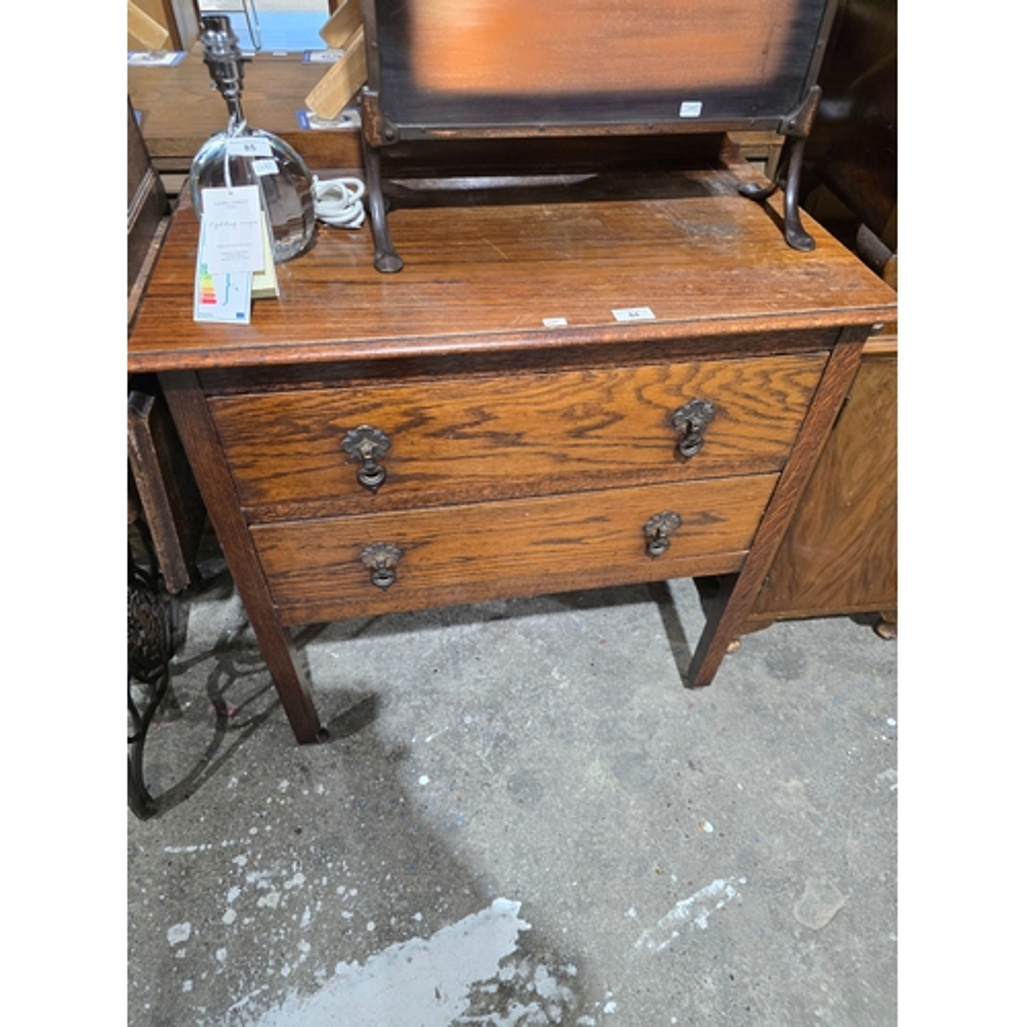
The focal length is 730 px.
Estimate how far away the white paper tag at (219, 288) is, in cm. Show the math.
Edges: (202, 233), (198, 322)
Actual size ≈ 10.2 cm
Size in pixels = √((202 - 198)² + (322 - 233)²) = 89 px
Distance from the camera = focal length · actual size / size in pixels = 730 · 10.2 / 89 = 83.7 cm
